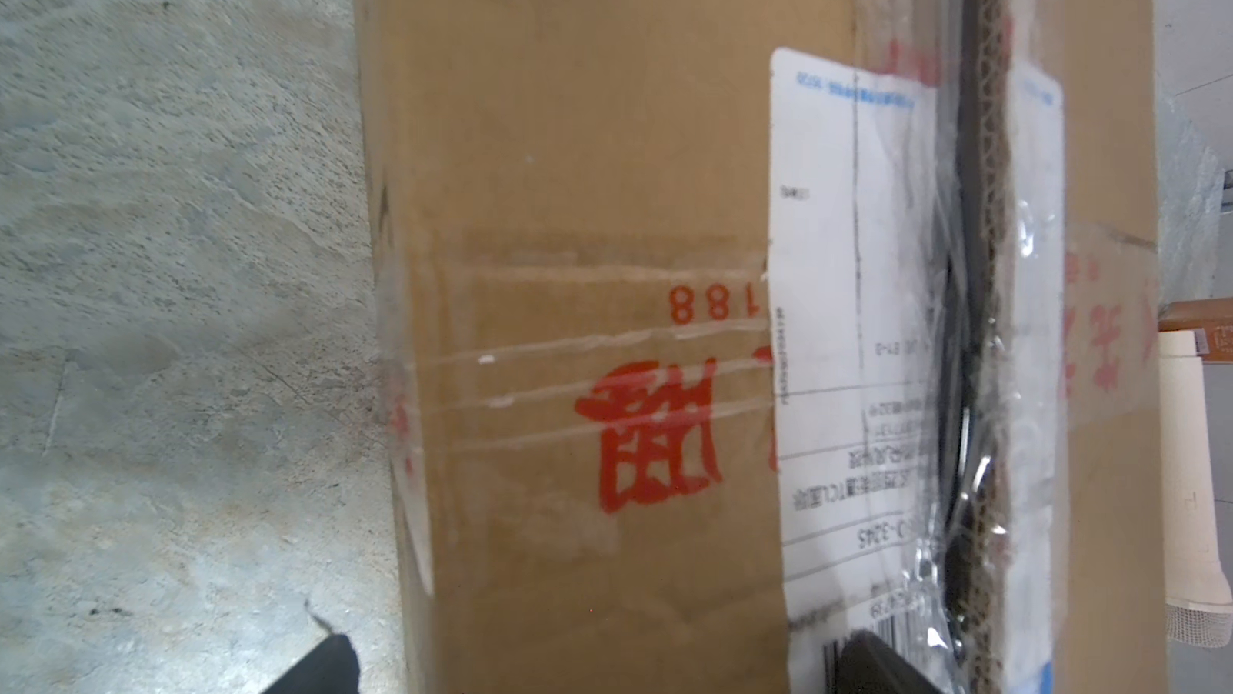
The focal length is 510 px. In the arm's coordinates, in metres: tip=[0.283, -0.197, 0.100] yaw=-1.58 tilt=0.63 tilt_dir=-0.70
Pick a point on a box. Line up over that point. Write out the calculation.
Box: pixel (577, 12)
Going straight down, the gripper lands at: (589, 664)
Gap right in the picture ≈ -0.012 m
Gap up in the picture ≈ 0.095 m
Picture right, in the arm's axes = (cos(yaw), sin(yaw)) = (cos(-1.58), sin(-1.58)) = (-0.009, -1.000)
Picture up, in the arm's axes = (-sin(yaw), cos(yaw)) = (1.000, -0.009)
Move = gap right × picture right + gap up × picture up = -0.012 × (-0.009, -1.000) + 0.095 × (1.000, -0.009) = (0.095, 0.011) m
Target = tip + move = (0.283, -0.197) + (0.095, 0.011) = (0.378, -0.186) m
Distance to move = √(0.095² + 0.011²) = 0.096 m
Already lined up (within 0.02 m)? 0.096 ≥ 0.02, so no
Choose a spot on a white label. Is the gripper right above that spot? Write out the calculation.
White label: pixel (854, 294)
Going straight down, the gripper lands at: (589, 664)
Gap right in the picture ≈ 0.040 m
Gap up in the picture ≈ 0.062 m
Picture right, in the arm's axes = (cos(yaw), sin(yaw)) = (cos(-1.58), sin(-1.58)) = (-0.009, -1.000)
Picture up, in the arm's axes = (-sin(yaw), cos(yaw)) = (1.000, -0.009)
Move = gap right × picture right + gap up × picture up = 0.040 × (-0.009, -1.000) + 0.062 × (1.000, -0.009) = (0.062, -0.041) m
Target = tip + move = (0.283, -0.197) + (0.062, -0.041) = (0.345, -0.238) m
Distance to move = √(0.062² + (-0.041)²) = 0.074 m
Lined up (within 0.02 m)? 0.074 ≥ 0.02, so no
